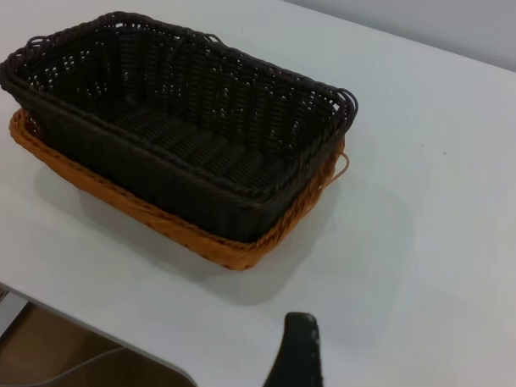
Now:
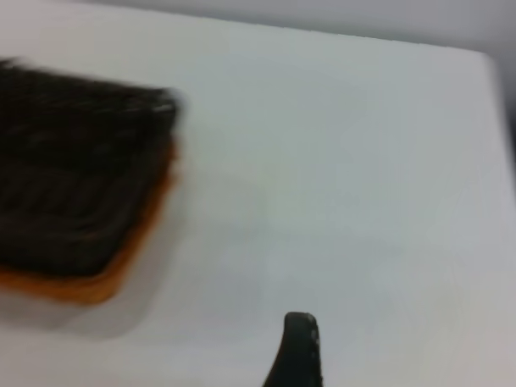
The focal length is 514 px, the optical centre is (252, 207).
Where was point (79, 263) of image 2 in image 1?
[239, 228]
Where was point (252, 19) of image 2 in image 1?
[439, 41]
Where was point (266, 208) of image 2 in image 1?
[413, 228]
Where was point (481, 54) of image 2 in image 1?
out of view
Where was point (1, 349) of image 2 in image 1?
[146, 286]
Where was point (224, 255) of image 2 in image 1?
[361, 261]
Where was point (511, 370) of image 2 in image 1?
out of view
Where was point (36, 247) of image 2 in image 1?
[208, 204]
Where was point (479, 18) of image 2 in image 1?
out of view
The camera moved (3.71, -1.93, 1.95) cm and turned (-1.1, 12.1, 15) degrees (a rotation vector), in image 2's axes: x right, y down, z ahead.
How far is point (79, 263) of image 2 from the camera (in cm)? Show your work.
Match in image 1: (239, 228)
Lens distortion: small
With the camera's turn undone = (239, 228) rotated by (1.1, -12.1, -15) degrees = (134, 236)
Disparity in x = 134 - 79 = 55 px
Pixels from centre = 134 - 252 = -118 px
Depth = (focal length × move right - pixels from centre × move ahead) / disparity = (514 × 3.71 - (-118) × 1.95) / 55 = (1906.94 - (-230.1)) / 55 = 2137.04 / 55 = 38.9 cm
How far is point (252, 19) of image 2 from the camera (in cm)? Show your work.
Match in image 1: (439, 41)
Lens distortion: small
With the camera's turn undone = (439, 41) rotated by (1.1, -12.1, -15) degrees = (277, 10)
Disparity in x = 277 - 252 = 25 px
Pixels from centre = 277 - 252 = 25 px
Depth = (focal length × move right - pixels from centre × move ahead) / disparity = (514 × 3.71 - 25 × 1.95) / 25 = (1906.94 - 48.75) / 25 = 1858.19 / 25 = 74.3 cm
